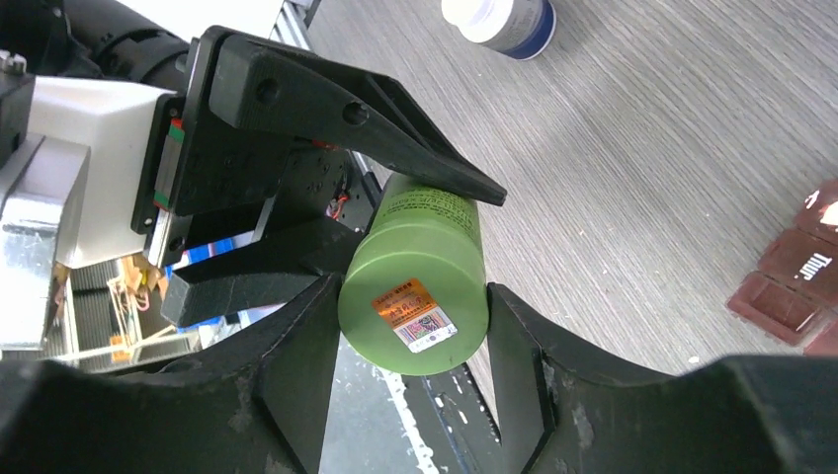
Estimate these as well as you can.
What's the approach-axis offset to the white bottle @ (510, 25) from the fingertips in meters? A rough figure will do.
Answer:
Approx. 0.23 m
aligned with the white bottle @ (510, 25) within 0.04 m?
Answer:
Nope
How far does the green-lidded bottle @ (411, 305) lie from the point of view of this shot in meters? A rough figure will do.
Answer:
Approx. 0.13 m
